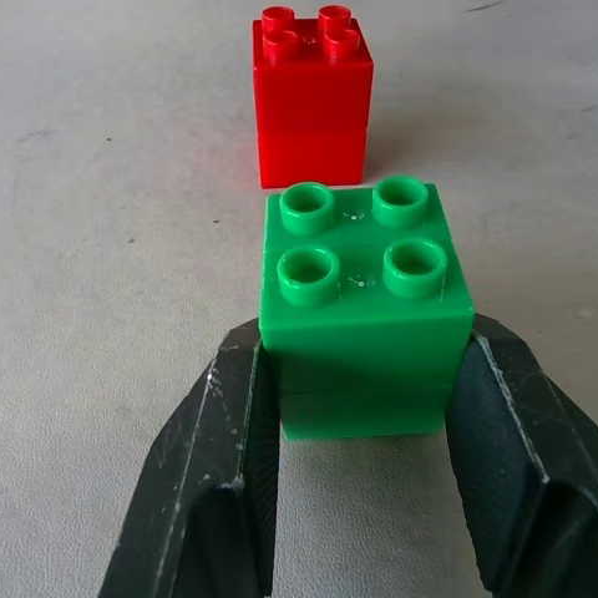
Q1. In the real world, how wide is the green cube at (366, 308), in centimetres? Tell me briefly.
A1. The span of the green cube at (366, 308) from edge to edge is 3.3 centimetres.

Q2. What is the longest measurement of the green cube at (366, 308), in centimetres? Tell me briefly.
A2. The longest side of the green cube at (366, 308) is approximately 4.7 centimetres.

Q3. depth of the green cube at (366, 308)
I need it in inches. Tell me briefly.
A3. Relative to the camera, the green cube at (366, 308) sits at a depth of 3.0 inches.

